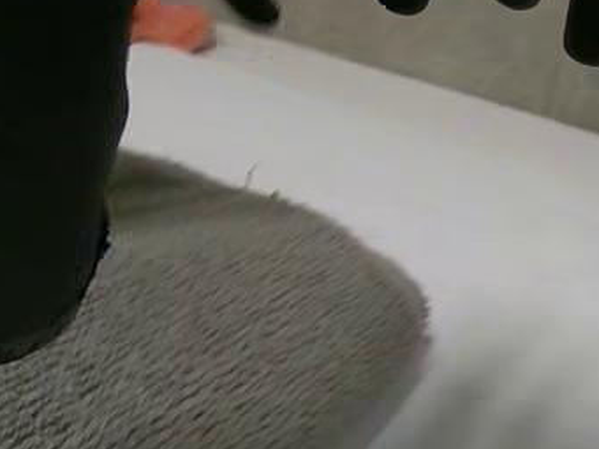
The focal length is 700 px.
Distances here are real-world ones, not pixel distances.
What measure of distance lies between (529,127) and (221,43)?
0.353 meters

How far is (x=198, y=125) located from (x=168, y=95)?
7.2 centimetres

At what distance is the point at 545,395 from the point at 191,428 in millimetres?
136

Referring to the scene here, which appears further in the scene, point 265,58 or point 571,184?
point 265,58

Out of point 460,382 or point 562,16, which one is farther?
point 562,16

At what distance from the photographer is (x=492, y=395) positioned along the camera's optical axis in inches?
10.00

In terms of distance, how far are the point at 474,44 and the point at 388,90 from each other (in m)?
0.102

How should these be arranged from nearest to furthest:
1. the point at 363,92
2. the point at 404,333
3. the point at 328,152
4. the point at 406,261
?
the point at 404,333, the point at 406,261, the point at 328,152, the point at 363,92

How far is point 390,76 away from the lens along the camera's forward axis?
0.745 metres

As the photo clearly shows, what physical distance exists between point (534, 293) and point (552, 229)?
0.088m

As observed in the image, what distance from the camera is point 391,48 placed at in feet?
2.487

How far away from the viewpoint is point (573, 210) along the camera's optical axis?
0.435 m

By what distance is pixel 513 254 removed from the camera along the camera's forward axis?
0.366 m

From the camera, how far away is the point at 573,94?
64.6 cm

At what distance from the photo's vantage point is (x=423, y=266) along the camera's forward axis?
1.127 ft

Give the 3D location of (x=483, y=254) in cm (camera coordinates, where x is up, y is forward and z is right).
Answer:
(-1.6, 36.2, 9.8)

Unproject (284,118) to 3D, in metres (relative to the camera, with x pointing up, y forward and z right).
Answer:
(0.081, 0.545, -0.010)

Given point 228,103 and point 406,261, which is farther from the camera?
point 228,103

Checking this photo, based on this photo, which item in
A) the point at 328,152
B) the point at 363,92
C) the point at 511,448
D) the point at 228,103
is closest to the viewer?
the point at 511,448

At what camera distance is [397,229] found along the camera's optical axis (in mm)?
380

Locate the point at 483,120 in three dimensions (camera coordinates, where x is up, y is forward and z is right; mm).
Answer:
(95, 624, 168)

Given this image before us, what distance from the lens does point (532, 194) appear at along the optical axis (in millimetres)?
455

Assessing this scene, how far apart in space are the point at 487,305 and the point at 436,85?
0.465m
